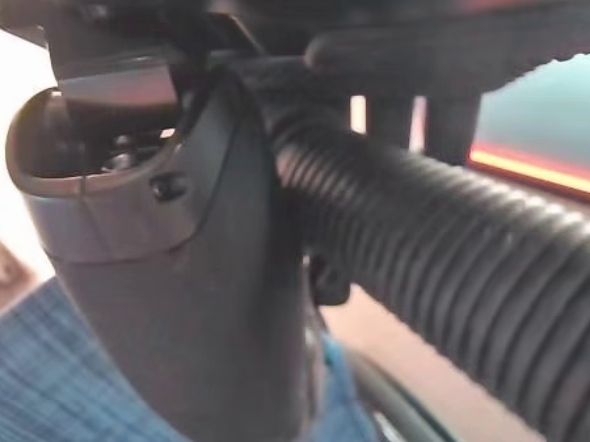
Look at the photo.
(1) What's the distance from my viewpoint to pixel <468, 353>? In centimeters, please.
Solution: 5.8 cm.
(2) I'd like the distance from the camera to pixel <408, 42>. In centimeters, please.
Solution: 6.0 cm.
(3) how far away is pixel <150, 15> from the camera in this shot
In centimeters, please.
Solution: 6.3 cm.
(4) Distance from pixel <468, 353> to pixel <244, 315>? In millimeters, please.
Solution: 43 mm.
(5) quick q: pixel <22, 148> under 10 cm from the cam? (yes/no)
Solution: Yes.
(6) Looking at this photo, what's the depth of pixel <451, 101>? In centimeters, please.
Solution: 10.0 cm.
